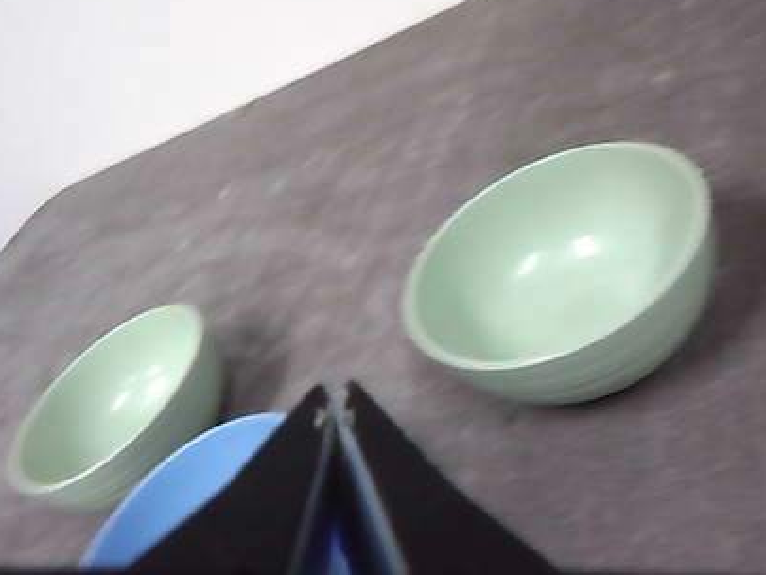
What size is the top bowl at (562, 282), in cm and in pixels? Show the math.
Physical size ≈ 13.6 cm
Edge pixels: (411, 272), (710, 272)
Size in pixels = 710 - 411 = 299 px
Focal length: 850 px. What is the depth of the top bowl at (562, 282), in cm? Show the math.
Distance = focal length × physical size / size in pixels = 850 × 13.6 / 299 = 38.7 cm
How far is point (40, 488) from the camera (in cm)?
45.4
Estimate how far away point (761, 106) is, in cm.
44.0
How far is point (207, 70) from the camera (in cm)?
94.2
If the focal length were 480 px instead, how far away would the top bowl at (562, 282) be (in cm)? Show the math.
Distance = focal length × physical size / size in pixels = 480 × 13.6 / 299 = 21.8 cm
